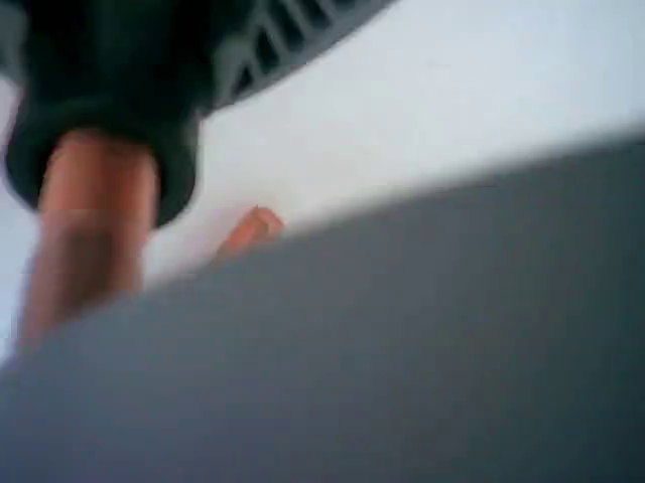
the point at 525,130 depth value (mm): 305
the point at 456,141 depth value (mm): 303
range the point at 456,141 to the point at 525,130 (mm): 48
